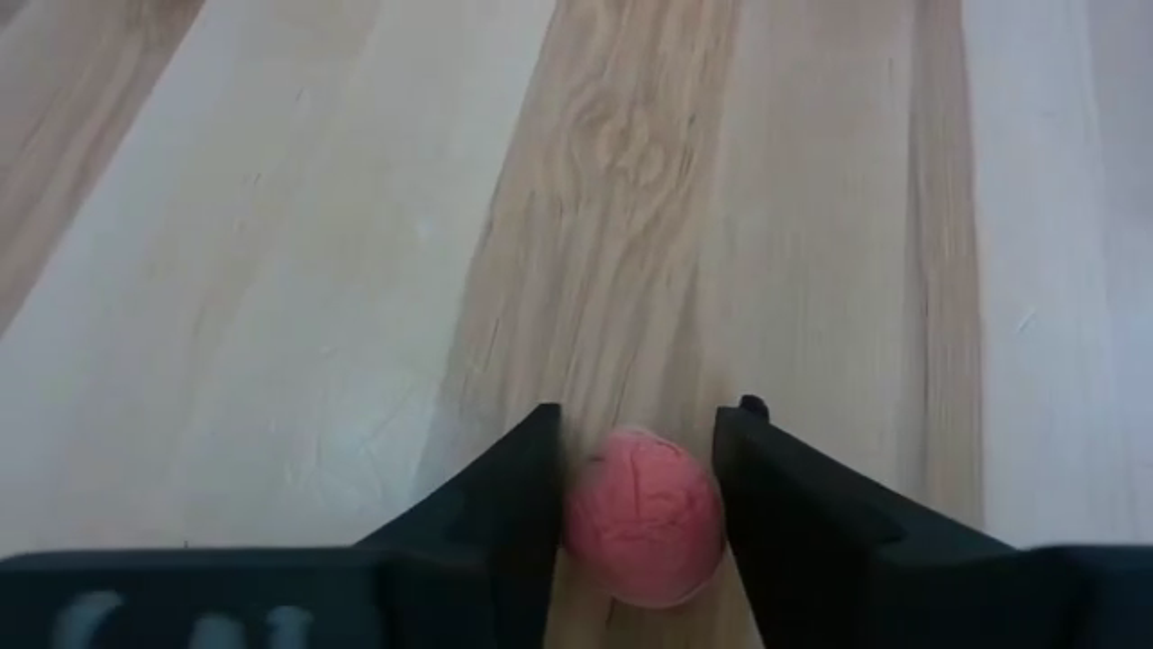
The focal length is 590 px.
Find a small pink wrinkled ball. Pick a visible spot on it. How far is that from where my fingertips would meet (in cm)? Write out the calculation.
Where the fingertips would meet: pixel (636, 433), depth ≈ 11.0 cm
Small pink wrinkled ball: pixel (644, 514), depth ≈ 8.9 cm
Ahead = object depth - fingertip depth = 8.9 - 11.0 = -2.1 cm
Right of the fingertips ≈ -0.1 cm
Down from the fingertips ≈ 0.9 cm
Distance = √(ahead² + right² + down²) = √((-2.1)² + (-0.1)² + 0.9²) = 2.3 cm
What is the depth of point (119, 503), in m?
0.106
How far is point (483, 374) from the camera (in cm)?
11.5
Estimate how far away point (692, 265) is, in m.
0.123
